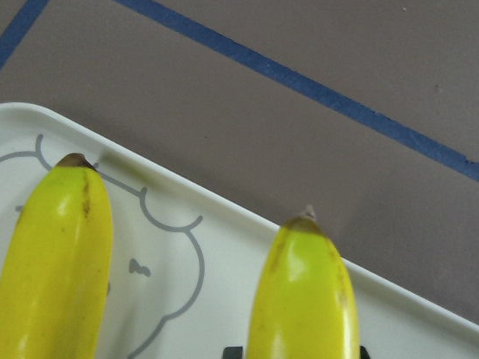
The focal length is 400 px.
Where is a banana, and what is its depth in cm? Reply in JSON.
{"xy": [53, 284], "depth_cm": 14.5}
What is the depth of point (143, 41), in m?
0.207
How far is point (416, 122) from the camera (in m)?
0.211
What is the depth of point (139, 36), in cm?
20.7
